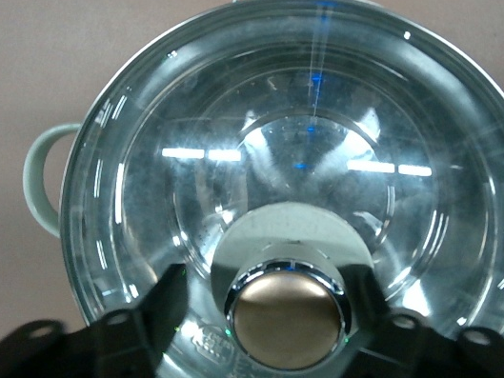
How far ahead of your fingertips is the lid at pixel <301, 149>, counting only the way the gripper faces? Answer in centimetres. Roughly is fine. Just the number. 3
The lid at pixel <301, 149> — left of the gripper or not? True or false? false
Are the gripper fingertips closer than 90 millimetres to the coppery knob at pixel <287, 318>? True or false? true
